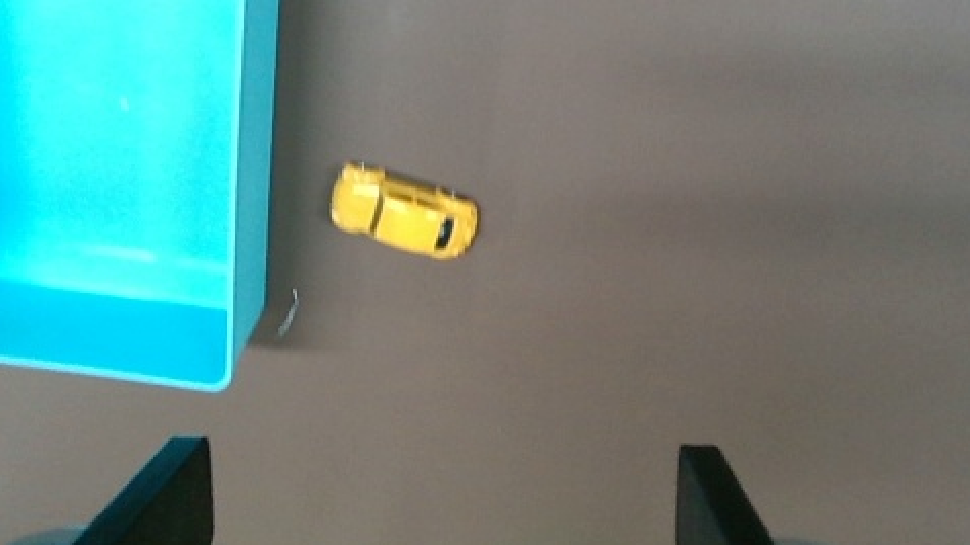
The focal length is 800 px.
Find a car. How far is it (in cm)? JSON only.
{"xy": [406, 212], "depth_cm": 55.3}
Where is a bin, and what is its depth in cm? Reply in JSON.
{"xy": [254, 99], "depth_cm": 50.7}
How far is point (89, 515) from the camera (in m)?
0.670
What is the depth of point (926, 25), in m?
0.544
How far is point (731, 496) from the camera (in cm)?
12.8
